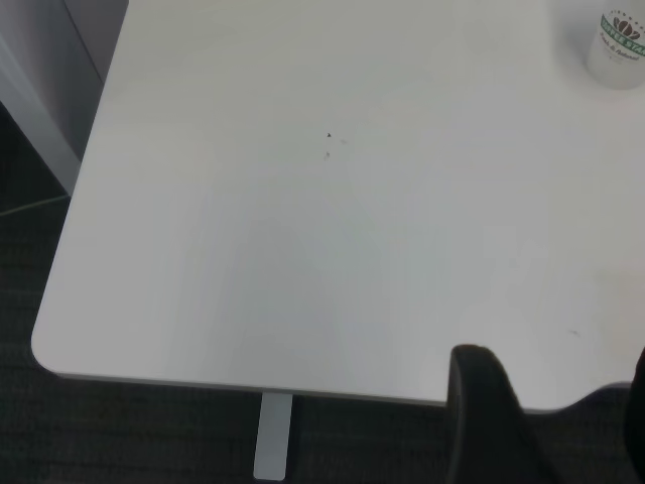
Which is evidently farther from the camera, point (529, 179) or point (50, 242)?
point (50, 242)

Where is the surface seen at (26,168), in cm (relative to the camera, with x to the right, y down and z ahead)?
(-71.9, -19.2, 148.3)

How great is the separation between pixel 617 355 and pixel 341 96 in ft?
1.059

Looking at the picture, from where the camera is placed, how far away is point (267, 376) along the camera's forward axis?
0.466 metres

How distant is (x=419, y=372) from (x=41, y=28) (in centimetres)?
46.6

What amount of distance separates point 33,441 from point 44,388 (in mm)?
102

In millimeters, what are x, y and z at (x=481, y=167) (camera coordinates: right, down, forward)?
(134, -72, 546)

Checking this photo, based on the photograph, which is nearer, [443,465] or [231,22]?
[231,22]

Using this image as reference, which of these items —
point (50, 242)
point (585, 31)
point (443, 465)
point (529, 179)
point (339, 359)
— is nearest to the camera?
point (339, 359)

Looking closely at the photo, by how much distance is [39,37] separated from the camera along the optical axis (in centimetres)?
57.1

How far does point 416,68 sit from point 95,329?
1.217 ft

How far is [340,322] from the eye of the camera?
485mm

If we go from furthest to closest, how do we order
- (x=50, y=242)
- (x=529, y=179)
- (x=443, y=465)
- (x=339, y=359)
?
(x=50, y=242) → (x=443, y=465) → (x=529, y=179) → (x=339, y=359)

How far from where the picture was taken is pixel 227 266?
50.5 cm

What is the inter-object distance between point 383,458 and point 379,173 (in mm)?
805

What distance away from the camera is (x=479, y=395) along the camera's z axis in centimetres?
10.2

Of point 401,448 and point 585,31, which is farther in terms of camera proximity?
point 401,448

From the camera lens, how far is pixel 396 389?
18.22 inches

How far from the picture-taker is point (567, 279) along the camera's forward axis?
501 millimetres

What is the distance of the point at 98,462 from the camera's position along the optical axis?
1.188 metres

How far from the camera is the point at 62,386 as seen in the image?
4.099ft

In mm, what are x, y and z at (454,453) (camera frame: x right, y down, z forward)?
(17, 28, 86)

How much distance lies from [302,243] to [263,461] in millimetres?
778
